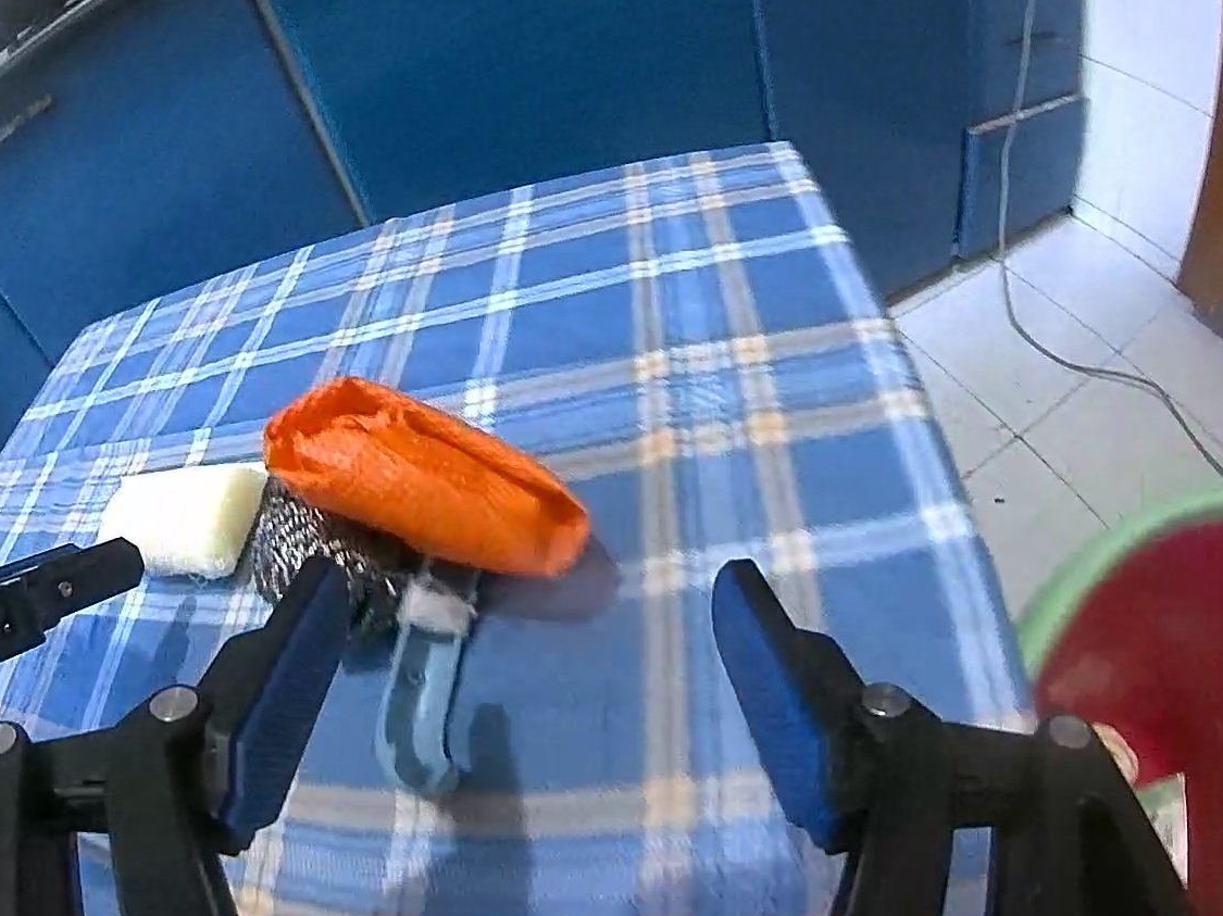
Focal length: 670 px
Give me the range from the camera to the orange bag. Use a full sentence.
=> The photo places the orange bag at a depth of 16.0 centimetres.
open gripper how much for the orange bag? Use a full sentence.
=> Side to side, the width of the orange bag is about 3.4 centimetres.
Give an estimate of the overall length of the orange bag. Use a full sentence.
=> Physically, the orange bag is about 8.7 centimetres in length.
